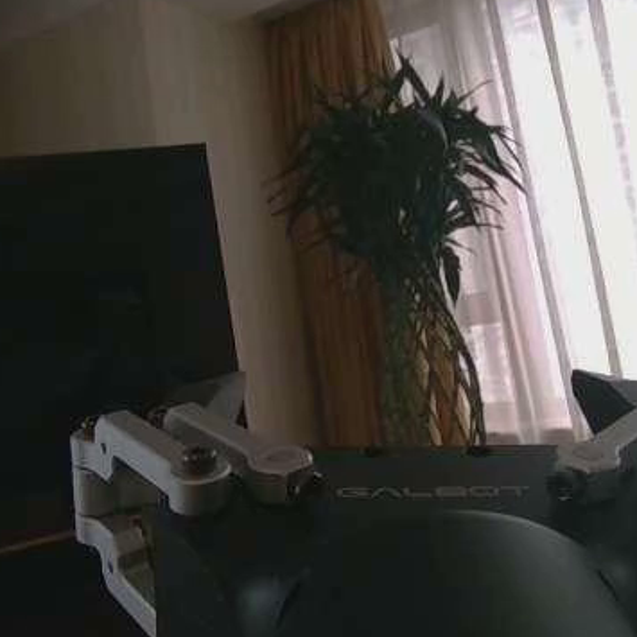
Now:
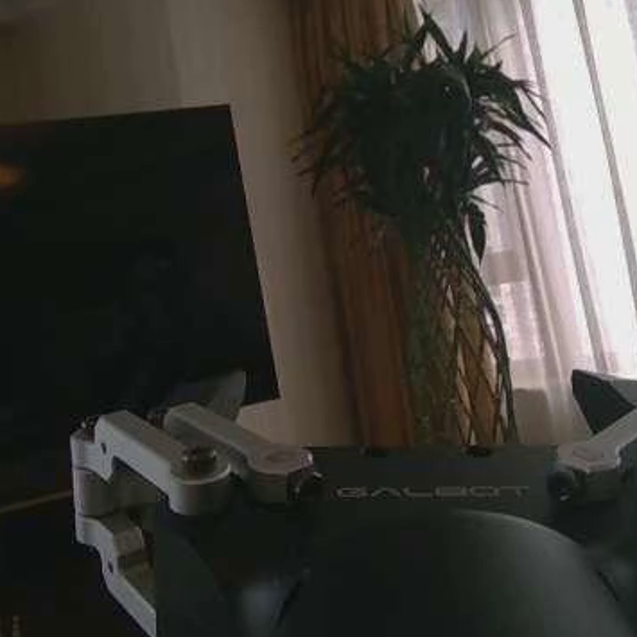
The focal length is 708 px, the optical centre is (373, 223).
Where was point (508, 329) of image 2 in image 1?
[481, 372]
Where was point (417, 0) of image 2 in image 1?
[394, 44]
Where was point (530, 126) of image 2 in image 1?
[504, 170]
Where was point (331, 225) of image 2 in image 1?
[304, 264]
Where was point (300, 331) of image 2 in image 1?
[271, 372]
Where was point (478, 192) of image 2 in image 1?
[452, 236]
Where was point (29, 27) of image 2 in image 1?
[2, 61]
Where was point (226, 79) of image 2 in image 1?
[203, 119]
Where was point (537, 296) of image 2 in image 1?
[510, 339]
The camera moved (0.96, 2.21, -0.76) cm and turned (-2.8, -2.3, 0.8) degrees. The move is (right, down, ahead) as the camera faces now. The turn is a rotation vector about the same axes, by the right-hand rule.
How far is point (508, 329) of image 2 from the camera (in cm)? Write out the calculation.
Match in image 1: (481, 372)
Lens distortion: small
With the camera's turn undone = (481, 372) rotated by (2.8, 2.3, -0.8) degrees = (511, 335)
Disparity in y = 335 − 329 = 6 px, too small to triangulate
Depth ≈ 268.6 cm
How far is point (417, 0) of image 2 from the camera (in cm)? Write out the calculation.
Match in image 1: (394, 44)
Lens distortion: small
With the camera's turn undone = (394, 44) rotated by (2.8, 2.3, -0.8) degrees = (420, 6)
Disparity in y = 6 − 0 = 6 px, too small to triangulate
Depth ≈ 281.1 cm
